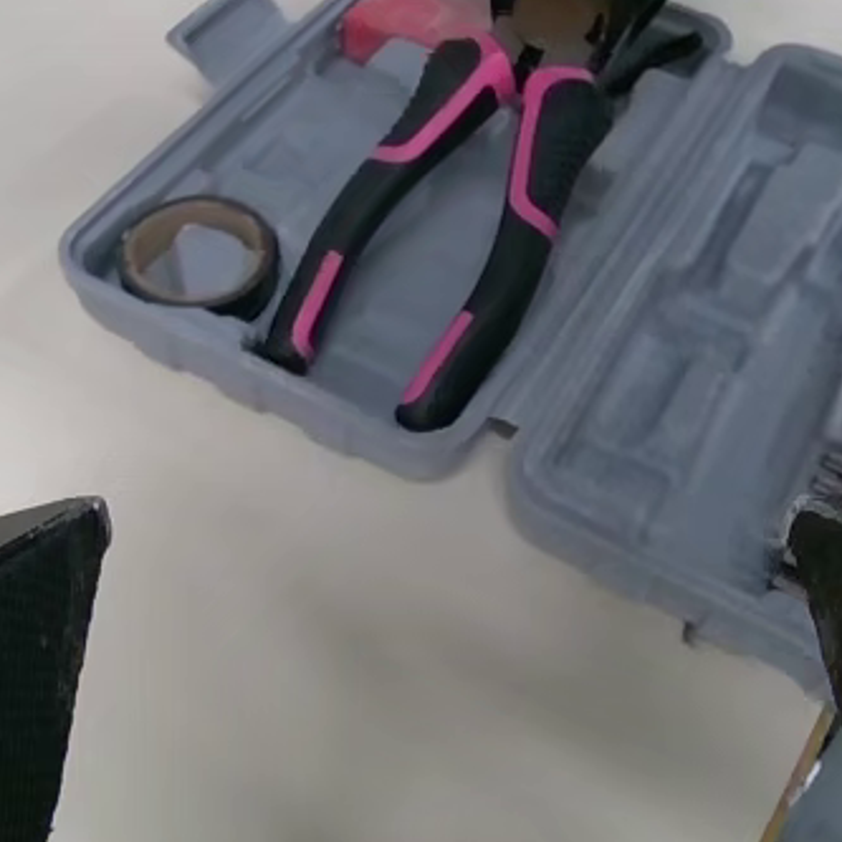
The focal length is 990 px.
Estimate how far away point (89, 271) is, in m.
0.265
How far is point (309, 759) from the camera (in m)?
0.198
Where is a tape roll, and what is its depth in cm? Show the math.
Pixel: (152, 236)
Endpoints: (121, 238), (278, 266)
Span in the image = √((278 − 121)² + (266 − 238)²) = 159 px
True span ≈ 4.4 cm
Distance from the camera = focal length × true span / span in the image = 990 × 4.4 / 159 = 27.4 cm
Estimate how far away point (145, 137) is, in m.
0.313
